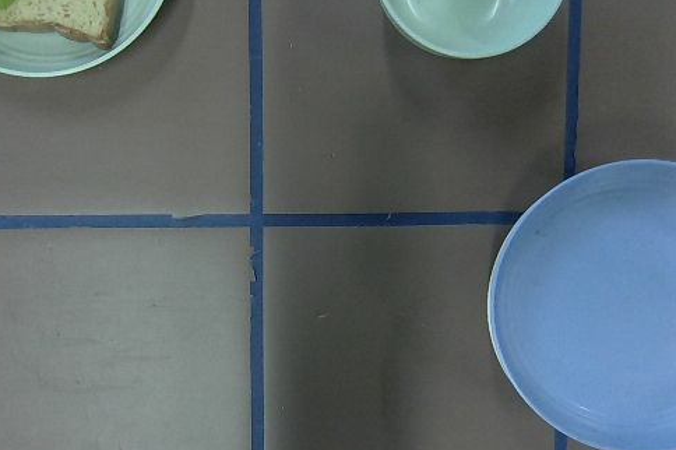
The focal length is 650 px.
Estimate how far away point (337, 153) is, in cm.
49.6
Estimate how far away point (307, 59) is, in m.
0.488
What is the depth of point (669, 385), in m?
0.501
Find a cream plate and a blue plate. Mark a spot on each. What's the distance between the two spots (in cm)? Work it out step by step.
Cream plate: pixel (14, 52), depth ≈ 47.7 cm
Blue plate: pixel (606, 288), depth ≈ 50.1 cm
Difference in the image plane ≈ 47.7 cm
Depth difference = 50.1 - 47.7 = 2.4 cm
Distance = √(difference in the image plane² + depth difference²) = √(47.7² + 2.4²) = 47.8 cm
